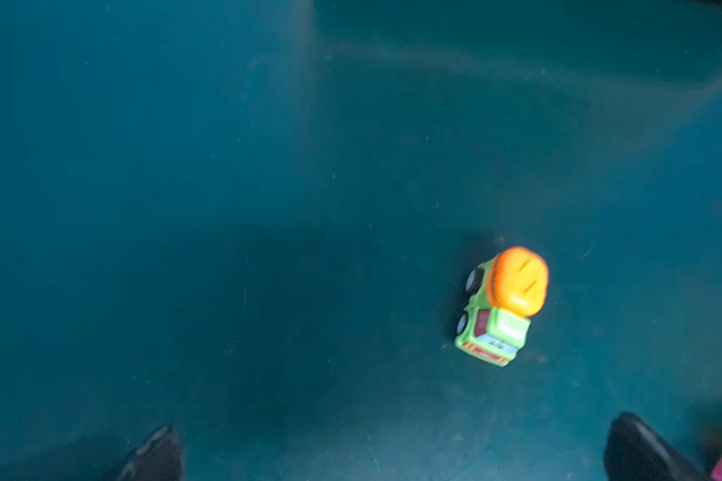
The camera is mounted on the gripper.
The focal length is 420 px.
Turning the photo upside down by flipping it top to bottom, on which side would the orange-topped toy vehicle seen at (507, 284) appear, left or right?
1) left
2) right
2) right
Suppose the orange-topped toy vehicle seen at (507, 284) gets nudged to the right in the picture; would it end up more centred?
1) no
2) yes
1) no
